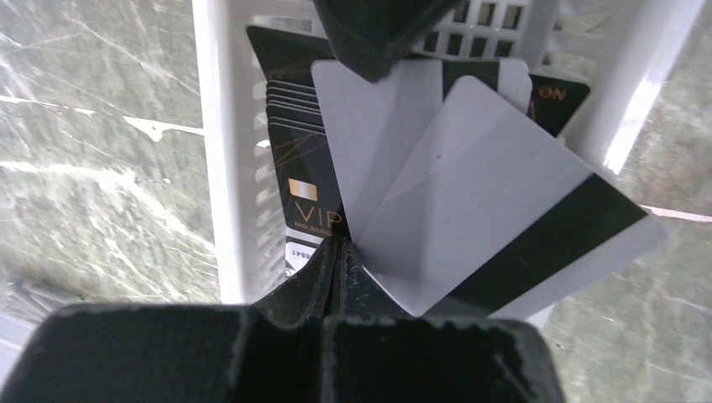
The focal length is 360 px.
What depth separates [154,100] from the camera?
161 mm

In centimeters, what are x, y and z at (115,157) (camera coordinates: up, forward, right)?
(2.4, 18.2, -12.2)

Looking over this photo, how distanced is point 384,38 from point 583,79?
72mm

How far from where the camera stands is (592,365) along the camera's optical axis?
15.4 cm

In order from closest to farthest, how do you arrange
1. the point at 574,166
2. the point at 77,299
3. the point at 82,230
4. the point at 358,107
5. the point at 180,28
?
1. the point at 574,166
2. the point at 358,107
3. the point at 180,28
4. the point at 82,230
5. the point at 77,299

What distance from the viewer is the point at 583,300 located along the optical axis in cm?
14.2

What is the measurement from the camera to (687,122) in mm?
107

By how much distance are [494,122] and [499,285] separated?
4.5 centimetres

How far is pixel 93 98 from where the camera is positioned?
6.70 inches

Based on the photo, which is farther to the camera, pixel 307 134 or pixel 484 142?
pixel 307 134

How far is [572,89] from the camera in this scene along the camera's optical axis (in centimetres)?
8.8

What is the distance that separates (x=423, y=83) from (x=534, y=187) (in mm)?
37

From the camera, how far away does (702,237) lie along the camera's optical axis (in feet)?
0.392

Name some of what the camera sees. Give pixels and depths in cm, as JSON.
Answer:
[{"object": "white basket", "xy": [222, 168], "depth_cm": 11.0}]

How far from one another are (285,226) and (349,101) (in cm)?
6.7

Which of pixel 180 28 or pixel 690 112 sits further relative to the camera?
pixel 180 28

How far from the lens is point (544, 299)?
0.314 ft

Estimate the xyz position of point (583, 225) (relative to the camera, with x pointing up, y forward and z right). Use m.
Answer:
(-0.005, 0.082, 0.052)
